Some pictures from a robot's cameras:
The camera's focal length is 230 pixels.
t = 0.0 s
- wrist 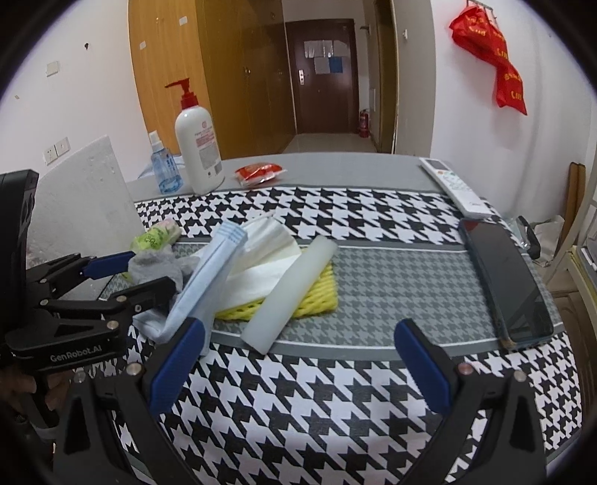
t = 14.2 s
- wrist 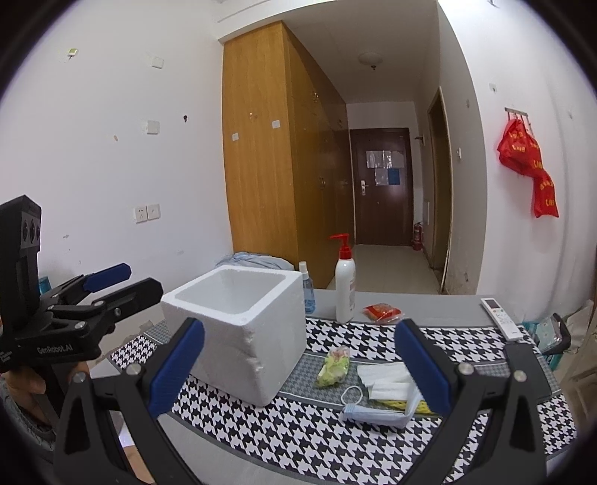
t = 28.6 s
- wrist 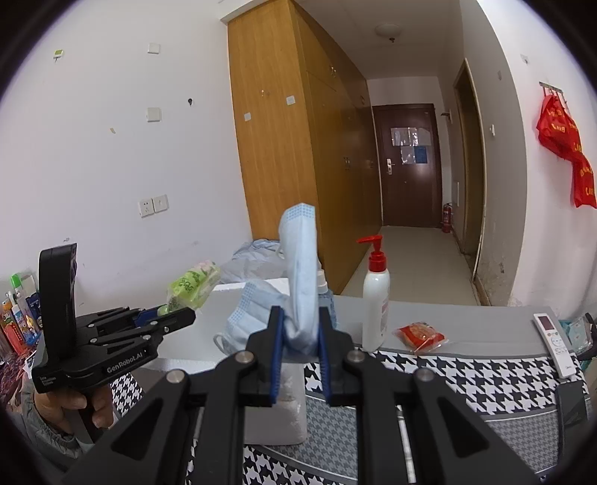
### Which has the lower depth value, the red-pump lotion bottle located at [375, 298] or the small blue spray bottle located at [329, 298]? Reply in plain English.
Of the red-pump lotion bottle located at [375, 298] and the small blue spray bottle located at [329, 298], the one in front from the camera's view is the red-pump lotion bottle.

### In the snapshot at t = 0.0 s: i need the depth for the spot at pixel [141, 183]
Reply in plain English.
The range from the camera to the spot at pixel [141, 183] is 47.9 cm.

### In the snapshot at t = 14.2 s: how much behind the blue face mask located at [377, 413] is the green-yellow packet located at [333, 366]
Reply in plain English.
The depth of the green-yellow packet located at [333, 366] exceeds that of the blue face mask located at [377, 413] by 10.1 cm.

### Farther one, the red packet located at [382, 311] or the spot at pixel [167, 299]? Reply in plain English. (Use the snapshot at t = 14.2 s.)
Of the red packet located at [382, 311] and the spot at pixel [167, 299], the one farther from the camera is the red packet located at [382, 311].

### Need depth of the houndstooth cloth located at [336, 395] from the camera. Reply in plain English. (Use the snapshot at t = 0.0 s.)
In camera coordinates, the houndstooth cloth located at [336, 395] has a depth of 12.2 cm.

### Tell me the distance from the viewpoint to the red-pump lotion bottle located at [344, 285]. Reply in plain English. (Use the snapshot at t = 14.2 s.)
The camera is separated from the red-pump lotion bottle located at [344, 285] by 47.5 cm.

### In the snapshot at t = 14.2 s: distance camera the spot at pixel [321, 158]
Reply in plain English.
The spot at pixel [321, 158] sits 212.3 cm from the camera.

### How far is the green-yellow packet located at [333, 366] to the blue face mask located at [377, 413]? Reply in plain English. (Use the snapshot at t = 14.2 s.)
The green-yellow packet located at [333, 366] and the blue face mask located at [377, 413] sit about 11.2 cm from each other.

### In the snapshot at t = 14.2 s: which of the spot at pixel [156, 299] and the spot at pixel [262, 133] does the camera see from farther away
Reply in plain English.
Seen from the camera, of the spot at pixel [156, 299] and the spot at pixel [262, 133] the further one is the spot at pixel [262, 133].

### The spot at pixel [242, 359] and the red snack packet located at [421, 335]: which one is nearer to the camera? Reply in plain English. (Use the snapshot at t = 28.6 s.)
Comparing how far the spot at pixel [242, 359] and the red snack packet located at [421, 335] are from the camera, the nearer is the spot at pixel [242, 359].

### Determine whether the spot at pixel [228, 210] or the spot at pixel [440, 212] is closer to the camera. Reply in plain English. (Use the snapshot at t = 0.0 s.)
In the comparison between the spot at pixel [228, 210] and the spot at pixel [440, 212], the closer to the camera is the spot at pixel [440, 212].

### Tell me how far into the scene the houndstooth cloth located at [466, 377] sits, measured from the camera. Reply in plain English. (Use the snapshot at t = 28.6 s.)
Looking through the camera, the houndstooth cloth located at [466, 377] is about 24.8 cm away.

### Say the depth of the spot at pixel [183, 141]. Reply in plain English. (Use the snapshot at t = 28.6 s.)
The picture puts the spot at pixel [183, 141] at a depth of 113.1 cm.

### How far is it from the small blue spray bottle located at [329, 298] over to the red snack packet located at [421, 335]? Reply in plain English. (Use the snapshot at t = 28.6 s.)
Straight-line distance, the small blue spray bottle located at [329, 298] to the red snack packet located at [421, 335]: 18.6 cm.

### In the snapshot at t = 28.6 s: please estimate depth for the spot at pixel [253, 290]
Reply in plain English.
The estimated depth of the spot at pixel [253, 290] from the camera is 14.5 cm.

